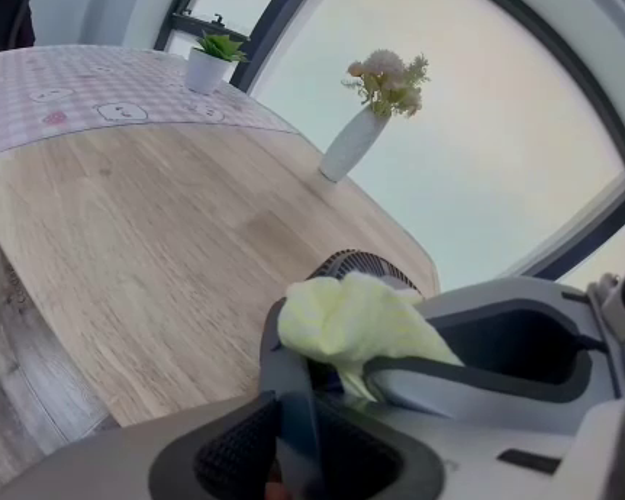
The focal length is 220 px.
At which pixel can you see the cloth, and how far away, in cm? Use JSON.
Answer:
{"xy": [358, 328], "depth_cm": 6.4}

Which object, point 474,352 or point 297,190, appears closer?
point 474,352

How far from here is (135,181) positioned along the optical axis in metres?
0.189

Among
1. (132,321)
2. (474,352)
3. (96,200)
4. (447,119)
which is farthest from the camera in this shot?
(447,119)

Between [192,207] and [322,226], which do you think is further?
[322,226]

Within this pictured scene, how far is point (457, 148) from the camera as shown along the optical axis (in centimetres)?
82.0

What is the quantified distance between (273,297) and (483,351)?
0.545 feet

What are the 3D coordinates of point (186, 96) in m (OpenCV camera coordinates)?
(-0.274, -0.362, 0.415)

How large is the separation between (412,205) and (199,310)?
3.333 ft

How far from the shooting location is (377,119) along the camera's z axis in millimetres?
441

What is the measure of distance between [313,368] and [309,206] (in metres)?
0.300

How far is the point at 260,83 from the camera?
1.095m

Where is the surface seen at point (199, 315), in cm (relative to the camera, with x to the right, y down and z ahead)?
(-8.5, 4.7, 14.6)

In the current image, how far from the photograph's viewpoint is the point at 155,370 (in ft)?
0.342

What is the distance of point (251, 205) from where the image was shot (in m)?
0.276

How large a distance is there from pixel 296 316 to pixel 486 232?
111.7 cm

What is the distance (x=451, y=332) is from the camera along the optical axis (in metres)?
0.086

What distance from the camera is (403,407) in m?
0.065
